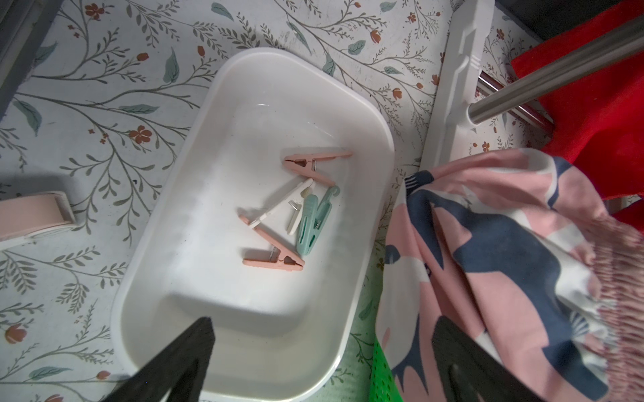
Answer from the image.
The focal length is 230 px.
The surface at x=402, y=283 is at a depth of 0.142 m.
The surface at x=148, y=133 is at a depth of 0.202 m.
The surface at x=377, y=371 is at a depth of 0.240 m.
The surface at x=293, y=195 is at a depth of 0.228 m.
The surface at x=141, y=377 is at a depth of 0.064 m.
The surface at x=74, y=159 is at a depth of 0.184 m.
